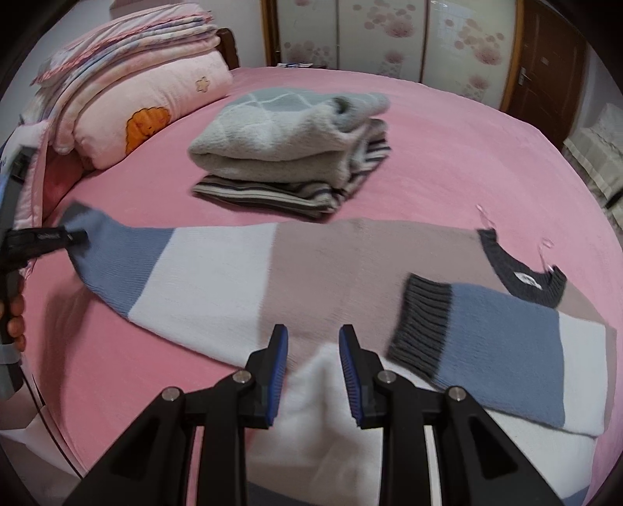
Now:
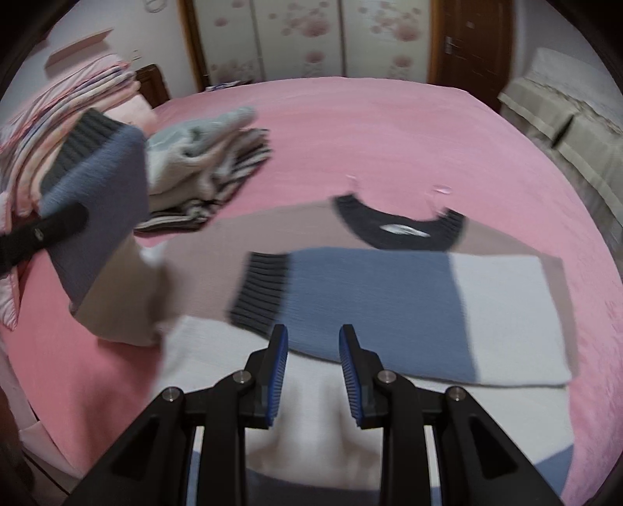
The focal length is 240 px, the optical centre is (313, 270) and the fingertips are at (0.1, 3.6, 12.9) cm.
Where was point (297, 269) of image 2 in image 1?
[456, 304]
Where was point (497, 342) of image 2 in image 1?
[576, 396]
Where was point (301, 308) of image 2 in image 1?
[461, 349]
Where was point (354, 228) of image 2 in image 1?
[496, 269]
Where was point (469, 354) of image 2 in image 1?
[562, 404]
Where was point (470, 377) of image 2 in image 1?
[559, 423]
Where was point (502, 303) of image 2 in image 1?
[582, 364]
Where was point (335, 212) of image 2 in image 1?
[481, 247]
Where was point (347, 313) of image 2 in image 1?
[495, 359]
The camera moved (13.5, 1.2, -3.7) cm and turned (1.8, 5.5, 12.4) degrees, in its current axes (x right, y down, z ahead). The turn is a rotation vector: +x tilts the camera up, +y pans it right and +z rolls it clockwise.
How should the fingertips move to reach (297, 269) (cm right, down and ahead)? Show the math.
Match in image 1: (456, 304)
Lens distortion: too large to triangulate
Depth by eye ≈ 23.1 cm
Right of the camera = (x − centre x) × depth ÷ focal length = (297 − 313) × 23.1 ÷ 240 = -1.5 cm
Down from the camera = (y − centre y) × depth ÷ focal length = (269 − 270) × 23.1 ÷ 240 = -0.1 cm
From the fingertips = (right, down, depth) − fingertips = (-1.5, -0.1, 23.1) − (0.1, 3.6, 12.9) = (-1.6, -3.7, 10.2) cm
Between the fingers? no
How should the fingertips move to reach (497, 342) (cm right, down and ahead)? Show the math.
Match in image 1: (576, 396)
Lens distortion: too large to triangulate
Depth by eye ≈ 16.8 cm
Right of the camera ≈ 17.4 cm
Down from the camera ≈ 6.8 cm
From the fingertips = (right, down, depth) − fingertips = (17.4, 6.8, 16.8) − (0.1, 3.6, 12.9) = (17.3, 3.2, 3.9) cm
Between the fingers? no
